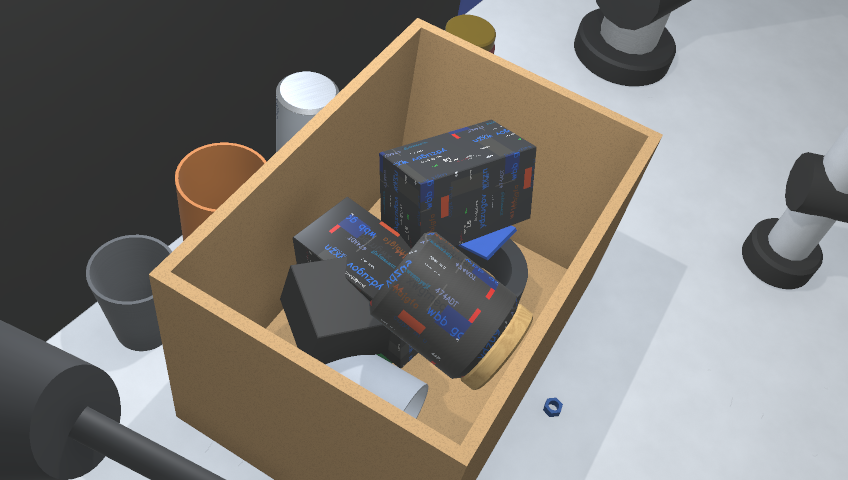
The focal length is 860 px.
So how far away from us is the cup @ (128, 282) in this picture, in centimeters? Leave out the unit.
81.2
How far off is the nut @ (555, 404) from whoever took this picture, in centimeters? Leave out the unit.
83.5
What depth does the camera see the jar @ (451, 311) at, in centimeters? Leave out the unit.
61.8
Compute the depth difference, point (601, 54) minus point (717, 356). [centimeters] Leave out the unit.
23.8
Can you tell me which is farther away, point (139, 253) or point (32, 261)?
point (32, 261)
